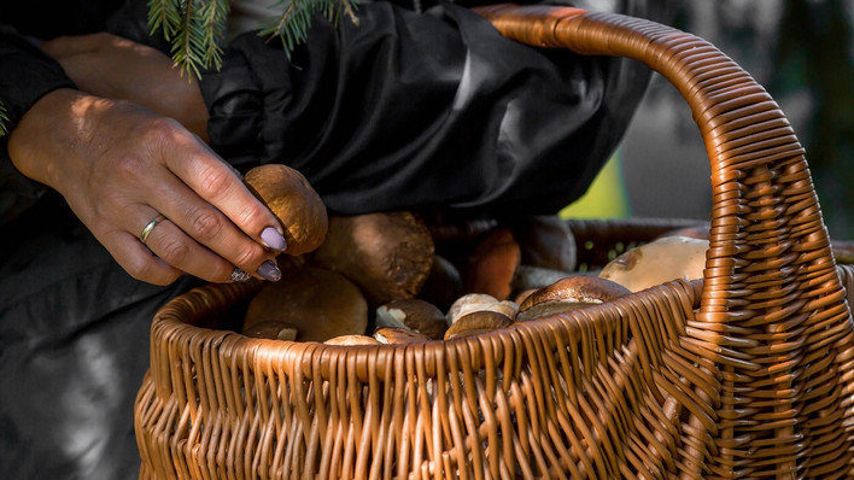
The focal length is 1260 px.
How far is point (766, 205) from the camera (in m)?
0.659
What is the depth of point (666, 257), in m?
0.766
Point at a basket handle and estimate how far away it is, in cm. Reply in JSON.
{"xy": [738, 161], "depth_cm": 65.2}
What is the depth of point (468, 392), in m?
0.605
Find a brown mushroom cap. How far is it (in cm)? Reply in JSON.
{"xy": [311, 305], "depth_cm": 74.7}
